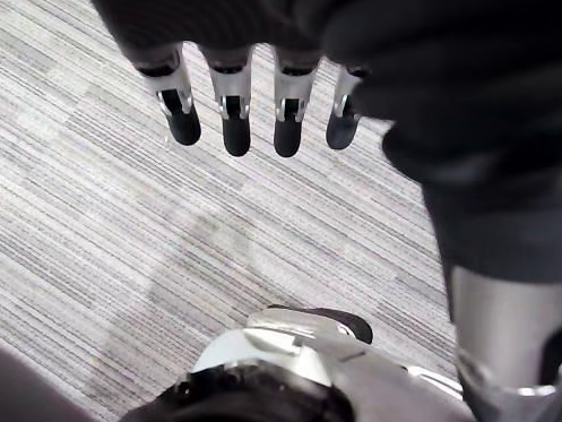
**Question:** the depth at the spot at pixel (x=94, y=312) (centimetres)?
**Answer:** 56.9 cm

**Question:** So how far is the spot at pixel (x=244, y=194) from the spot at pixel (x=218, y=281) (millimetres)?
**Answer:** 161 mm

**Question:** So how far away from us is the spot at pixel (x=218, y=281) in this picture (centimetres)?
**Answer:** 58.7 cm

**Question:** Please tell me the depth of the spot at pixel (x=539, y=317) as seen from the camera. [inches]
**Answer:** 2.5 in

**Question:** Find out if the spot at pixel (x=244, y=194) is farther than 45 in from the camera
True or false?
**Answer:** false

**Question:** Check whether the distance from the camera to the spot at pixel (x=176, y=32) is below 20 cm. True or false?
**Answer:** true

